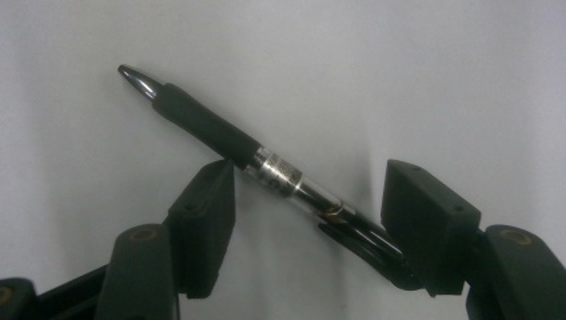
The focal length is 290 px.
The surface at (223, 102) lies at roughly 0.111 meters from the camera.
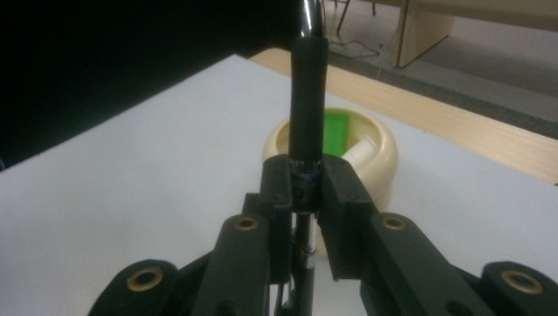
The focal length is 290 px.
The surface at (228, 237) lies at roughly 0.061 meters from the camera.
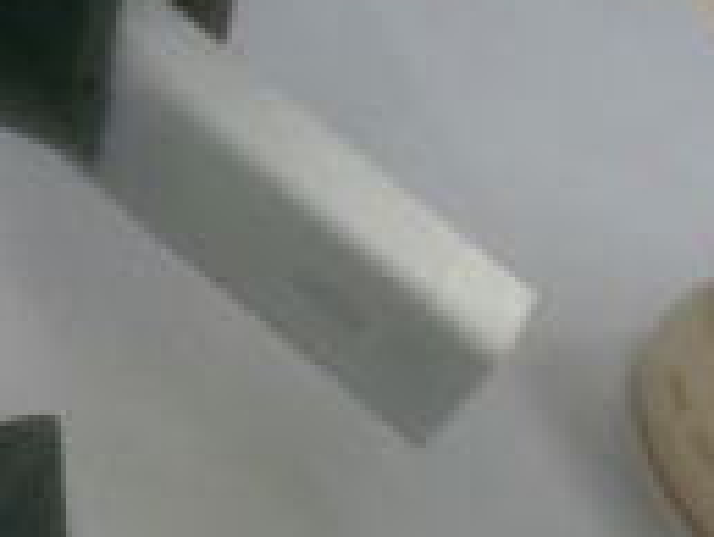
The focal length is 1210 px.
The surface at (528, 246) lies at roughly 0.344 meters from the camera.
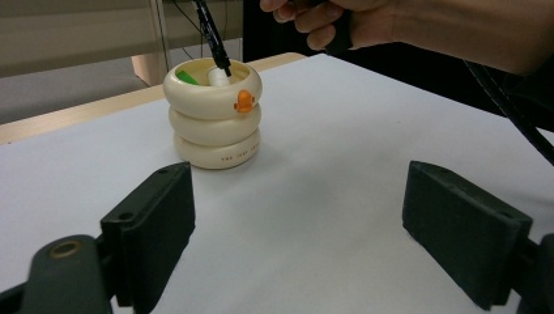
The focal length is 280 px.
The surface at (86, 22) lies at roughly 1.370 meters from the camera.
